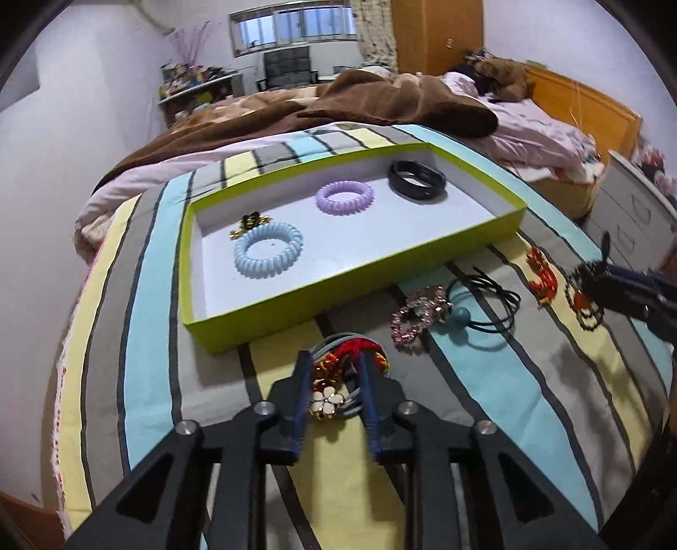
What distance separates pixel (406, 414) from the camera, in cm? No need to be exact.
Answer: 7
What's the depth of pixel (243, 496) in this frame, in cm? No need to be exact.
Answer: 4
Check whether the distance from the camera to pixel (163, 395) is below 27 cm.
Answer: Yes.
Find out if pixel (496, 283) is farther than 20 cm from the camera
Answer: No.
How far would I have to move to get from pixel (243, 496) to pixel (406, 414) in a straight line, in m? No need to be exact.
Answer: 0.05
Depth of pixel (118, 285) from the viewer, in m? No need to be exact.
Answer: 0.20
